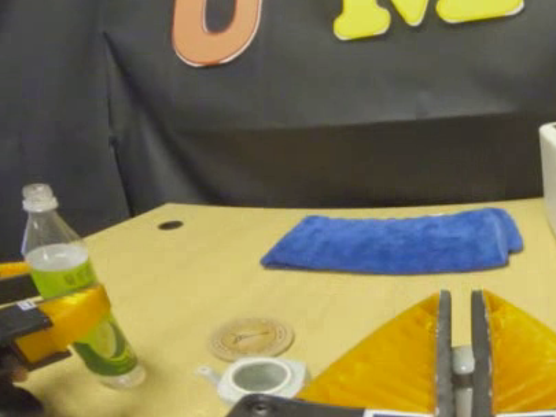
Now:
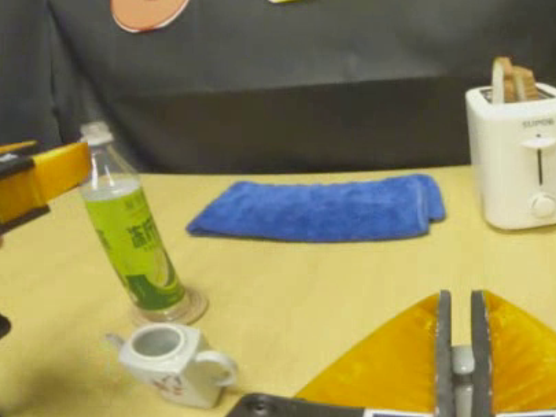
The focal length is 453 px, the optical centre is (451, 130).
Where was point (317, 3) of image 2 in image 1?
[387, 40]
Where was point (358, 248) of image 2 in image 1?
[442, 281]
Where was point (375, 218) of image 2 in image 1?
[455, 251]
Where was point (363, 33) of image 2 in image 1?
[434, 70]
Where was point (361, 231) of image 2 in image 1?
[444, 263]
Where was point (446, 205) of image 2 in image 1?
[523, 236]
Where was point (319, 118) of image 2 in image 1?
[391, 153]
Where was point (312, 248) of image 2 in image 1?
[395, 281]
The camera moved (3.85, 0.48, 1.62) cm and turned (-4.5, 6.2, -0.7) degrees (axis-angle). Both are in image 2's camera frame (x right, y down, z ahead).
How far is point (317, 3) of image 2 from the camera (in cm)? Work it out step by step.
In image 1: (387, 40)
Lens distortion: too large to triangulate
Depth by eye ≈ 69.8 cm
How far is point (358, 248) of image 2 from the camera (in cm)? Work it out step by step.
In image 1: (442, 281)
Lens distortion: too large to triangulate
Depth by eye ≈ 48.6 cm
